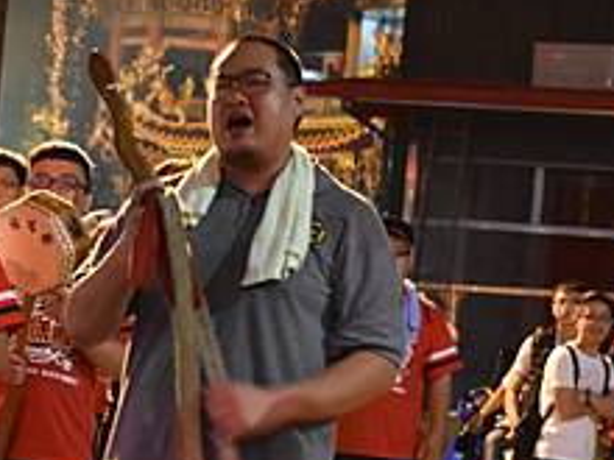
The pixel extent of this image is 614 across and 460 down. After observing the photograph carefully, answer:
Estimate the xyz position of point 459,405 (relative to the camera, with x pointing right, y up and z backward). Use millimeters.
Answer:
(1574, -1819, -23257)

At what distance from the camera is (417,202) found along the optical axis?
23.6m

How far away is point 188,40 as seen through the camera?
132 feet

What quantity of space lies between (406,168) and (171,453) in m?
19.0

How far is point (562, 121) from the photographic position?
77.2 ft

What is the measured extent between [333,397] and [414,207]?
18.4m

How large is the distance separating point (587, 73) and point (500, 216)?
179cm

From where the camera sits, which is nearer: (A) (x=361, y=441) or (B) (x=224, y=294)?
(B) (x=224, y=294)

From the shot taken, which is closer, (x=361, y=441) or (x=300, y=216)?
(x=300, y=216)

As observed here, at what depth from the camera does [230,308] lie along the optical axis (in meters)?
5.43

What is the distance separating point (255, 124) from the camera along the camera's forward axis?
5524 millimetres

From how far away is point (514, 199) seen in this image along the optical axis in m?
23.7

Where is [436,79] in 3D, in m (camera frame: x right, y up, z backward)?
(1.39, 1.61, -24.29)

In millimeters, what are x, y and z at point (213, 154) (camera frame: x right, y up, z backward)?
(-236, 189, -5673)

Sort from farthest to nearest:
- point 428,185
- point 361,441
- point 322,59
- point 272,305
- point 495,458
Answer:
point 322,59 > point 428,185 > point 495,458 > point 361,441 > point 272,305

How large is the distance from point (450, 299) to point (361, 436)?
11.5 m

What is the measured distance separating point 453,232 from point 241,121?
18248 mm

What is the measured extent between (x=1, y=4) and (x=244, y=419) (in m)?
24.2

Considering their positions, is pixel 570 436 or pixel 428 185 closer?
pixel 570 436

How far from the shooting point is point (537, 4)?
2438 cm

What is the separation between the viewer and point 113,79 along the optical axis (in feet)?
16.3

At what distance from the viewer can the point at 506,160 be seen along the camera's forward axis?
77.9ft

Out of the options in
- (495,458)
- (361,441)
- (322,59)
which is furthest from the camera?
(322,59)
